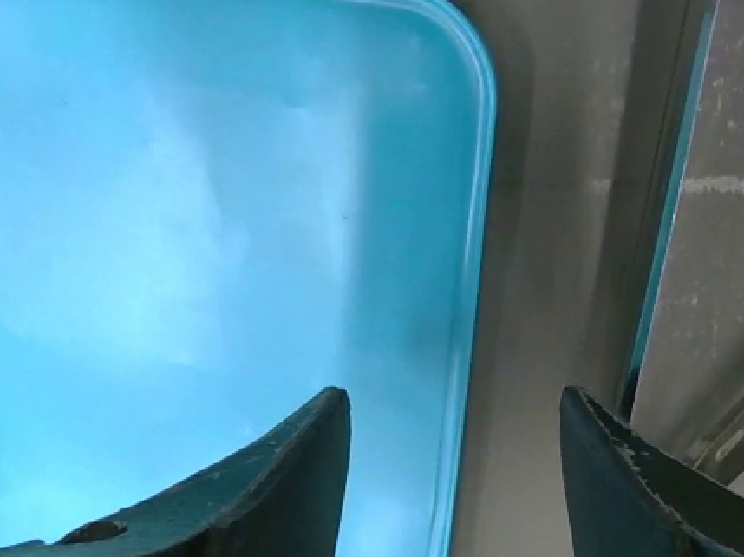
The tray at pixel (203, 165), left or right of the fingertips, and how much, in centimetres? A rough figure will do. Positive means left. +6
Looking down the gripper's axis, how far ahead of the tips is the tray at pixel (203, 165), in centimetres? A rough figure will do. 4
